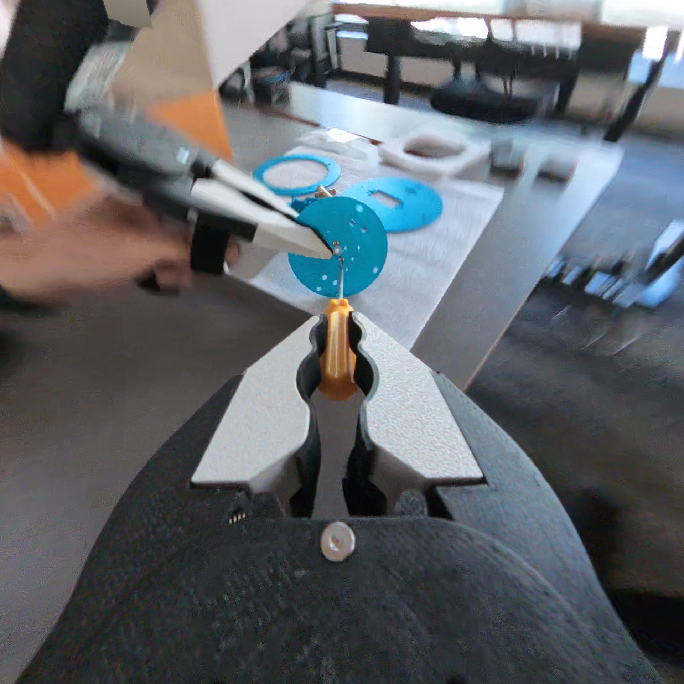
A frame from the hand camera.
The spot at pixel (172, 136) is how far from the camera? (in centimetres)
About 19.2 centimetres.

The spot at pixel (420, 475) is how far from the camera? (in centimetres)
About 6.4 centimetres.

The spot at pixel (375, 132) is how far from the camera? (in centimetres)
About 48.1 centimetres.

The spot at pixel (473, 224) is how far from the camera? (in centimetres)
About 30.6 centimetres.

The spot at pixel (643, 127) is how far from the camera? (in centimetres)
About 211.0 centimetres.

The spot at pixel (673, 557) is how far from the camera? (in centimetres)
About 66.3 centimetres.

